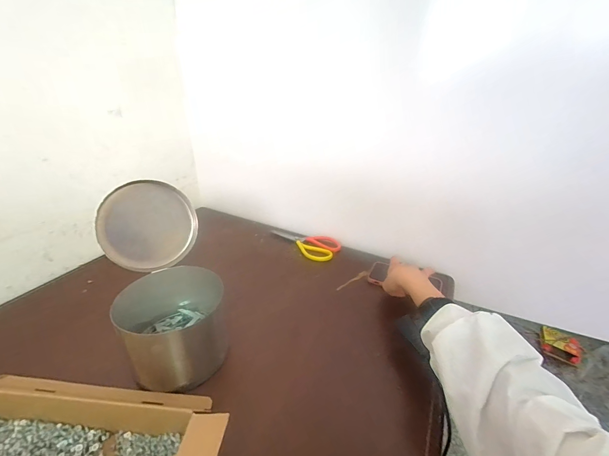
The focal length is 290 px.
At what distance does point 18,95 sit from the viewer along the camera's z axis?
556 millimetres

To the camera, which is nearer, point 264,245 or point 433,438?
point 433,438

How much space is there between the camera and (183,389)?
435mm

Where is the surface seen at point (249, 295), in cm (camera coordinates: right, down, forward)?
(-11.9, 14.7, 64.5)

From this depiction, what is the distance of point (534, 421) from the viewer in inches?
10.86

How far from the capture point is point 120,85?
2.309 feet

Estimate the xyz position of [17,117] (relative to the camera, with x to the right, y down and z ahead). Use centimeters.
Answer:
(-54.6, -21.0, 56.0)

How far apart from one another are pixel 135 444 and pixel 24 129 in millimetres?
606

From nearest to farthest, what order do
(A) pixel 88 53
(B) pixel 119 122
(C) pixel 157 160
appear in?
(A) pixel 88 53, (B) pixel 119 122, (C) pixel 157 160

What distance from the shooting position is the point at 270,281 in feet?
2.220

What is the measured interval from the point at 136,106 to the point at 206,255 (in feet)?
1.378

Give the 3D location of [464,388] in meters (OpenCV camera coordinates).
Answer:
(0.191, 0.192, 0.351)

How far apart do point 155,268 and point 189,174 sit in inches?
20.85

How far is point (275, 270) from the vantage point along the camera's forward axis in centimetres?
70.8

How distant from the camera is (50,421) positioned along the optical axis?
37.8cm

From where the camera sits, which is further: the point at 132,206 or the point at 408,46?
the point at 408,46

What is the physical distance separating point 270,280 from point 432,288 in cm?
34.6

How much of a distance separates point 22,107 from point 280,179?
58.4 cm

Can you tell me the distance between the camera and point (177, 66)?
0.796 meters

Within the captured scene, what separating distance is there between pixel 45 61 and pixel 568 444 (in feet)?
3.121

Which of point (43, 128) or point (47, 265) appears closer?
point (43, 128)

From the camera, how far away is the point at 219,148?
0.915m

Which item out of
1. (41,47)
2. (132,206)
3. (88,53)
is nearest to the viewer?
(132,206)
